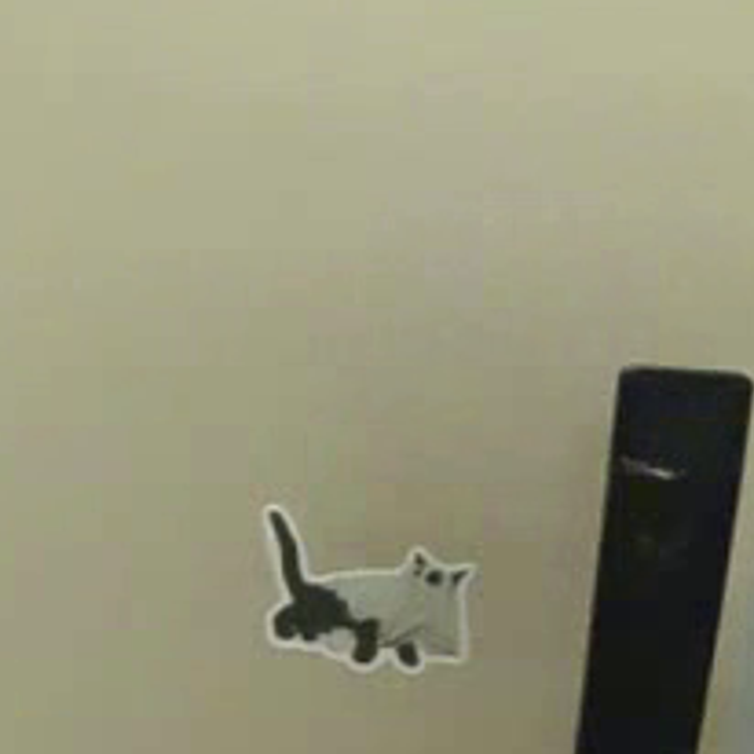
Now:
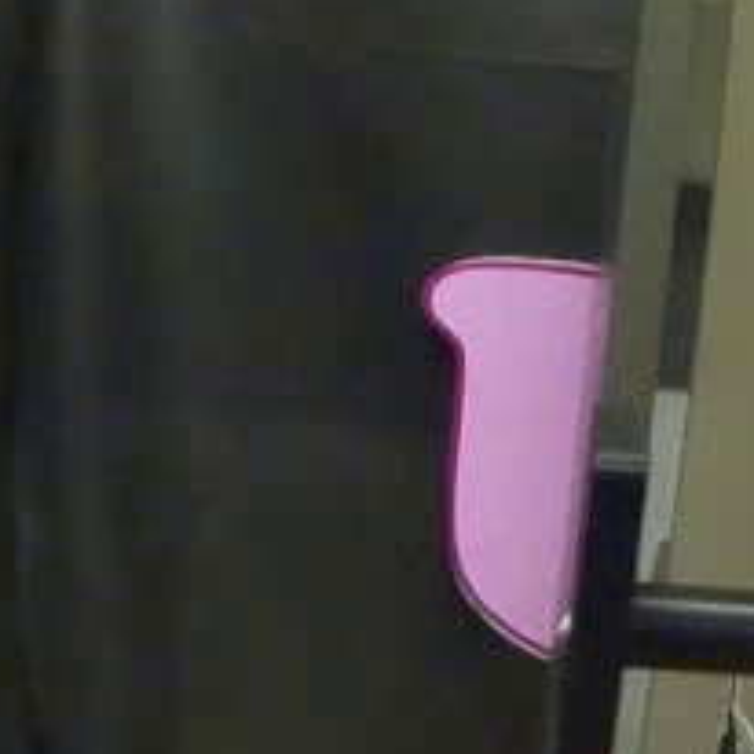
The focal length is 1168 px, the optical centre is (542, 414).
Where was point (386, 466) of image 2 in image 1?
out of view
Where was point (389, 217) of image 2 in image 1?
out of view
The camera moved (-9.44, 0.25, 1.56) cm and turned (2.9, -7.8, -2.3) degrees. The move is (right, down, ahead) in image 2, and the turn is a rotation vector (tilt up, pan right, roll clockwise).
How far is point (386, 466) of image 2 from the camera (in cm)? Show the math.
Match in image 1: out of view, so can't triangulate
Depth ≈ 62.9 cm
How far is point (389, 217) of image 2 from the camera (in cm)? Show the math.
Match in image 1: out of view, so can't triangulate
Depth ≈ 62.0 cm
